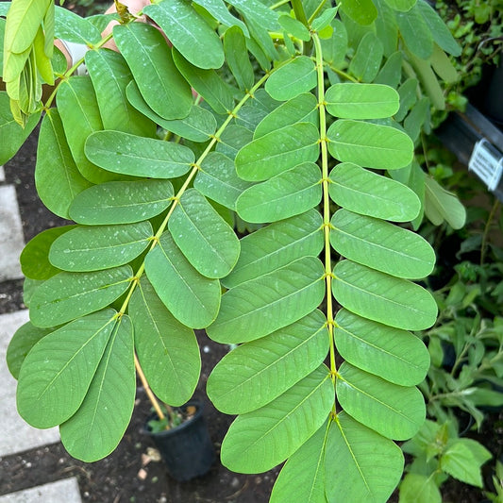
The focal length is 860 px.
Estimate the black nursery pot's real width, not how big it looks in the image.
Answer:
~0.15 metres
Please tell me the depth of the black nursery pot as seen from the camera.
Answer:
~1.78 metres
